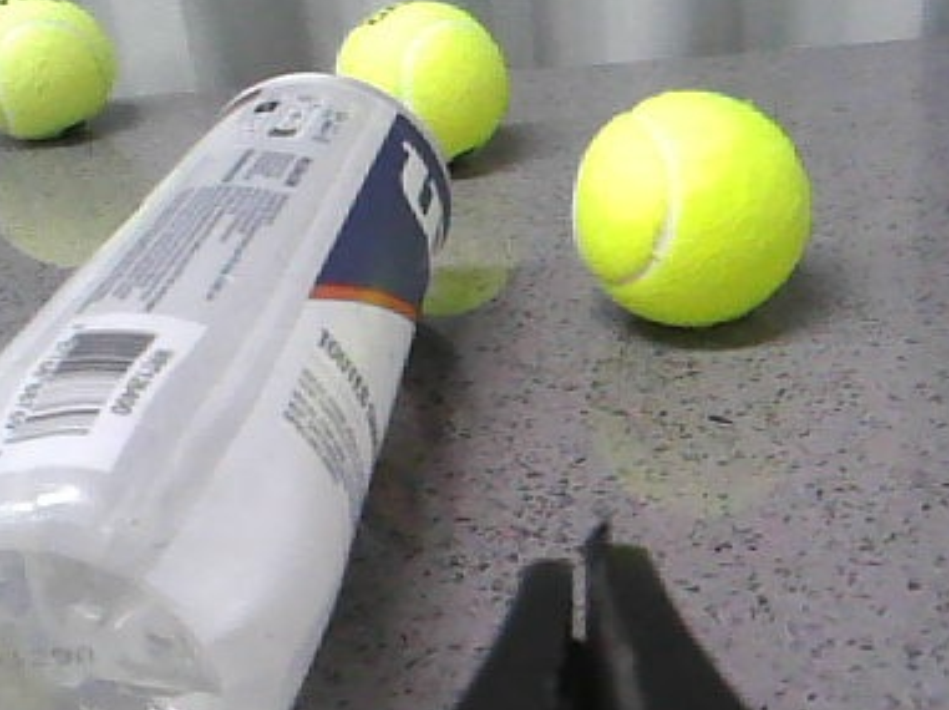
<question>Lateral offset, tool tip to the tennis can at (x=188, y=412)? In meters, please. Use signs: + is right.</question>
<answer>-0.064</answer>
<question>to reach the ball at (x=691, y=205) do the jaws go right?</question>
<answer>Yes</answer>
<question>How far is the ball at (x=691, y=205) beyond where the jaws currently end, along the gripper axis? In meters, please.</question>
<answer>0.211</answer>
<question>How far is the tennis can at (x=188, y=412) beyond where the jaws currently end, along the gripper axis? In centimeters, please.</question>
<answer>8.0</answer>
